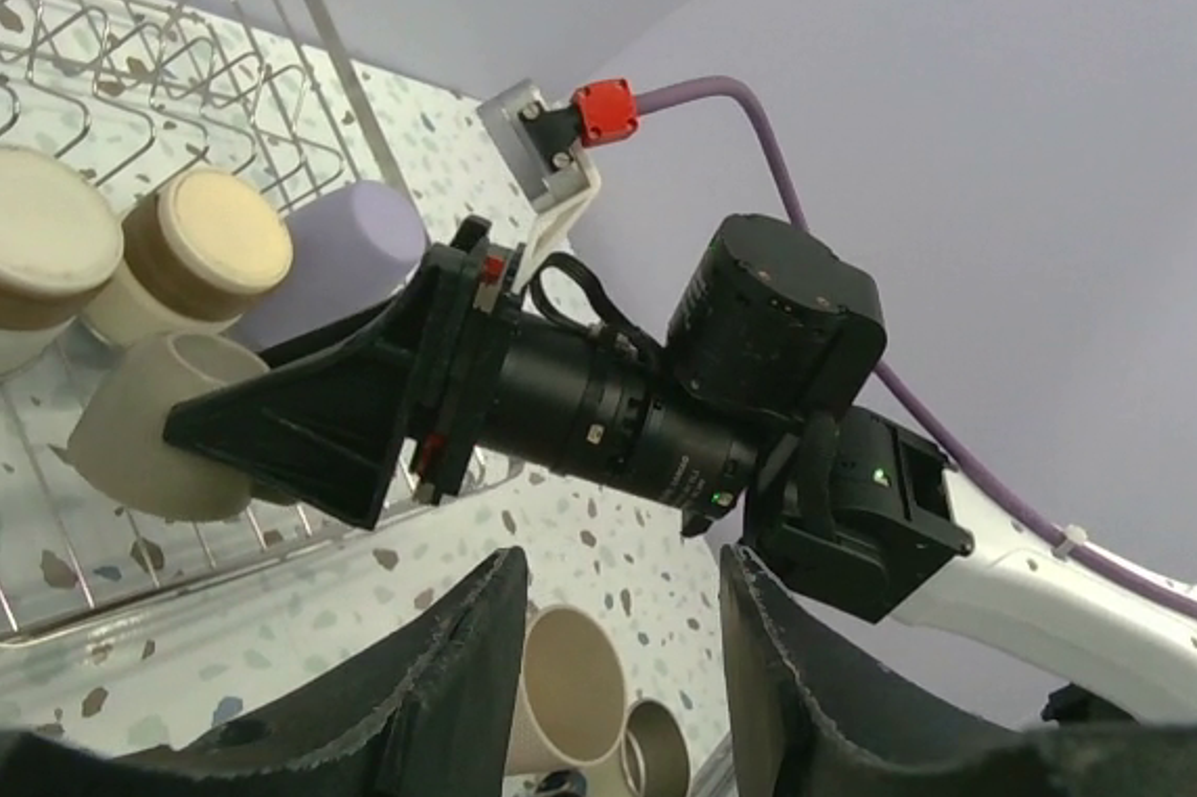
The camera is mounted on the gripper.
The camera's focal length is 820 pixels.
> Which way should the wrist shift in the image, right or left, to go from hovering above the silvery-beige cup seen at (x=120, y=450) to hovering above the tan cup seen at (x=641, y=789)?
right
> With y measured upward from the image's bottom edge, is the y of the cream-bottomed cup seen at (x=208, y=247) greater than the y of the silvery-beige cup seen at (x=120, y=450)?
yes
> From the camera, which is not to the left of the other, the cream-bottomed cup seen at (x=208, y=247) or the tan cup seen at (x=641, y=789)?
the tan cup
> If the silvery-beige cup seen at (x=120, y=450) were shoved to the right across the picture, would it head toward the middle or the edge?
the middle
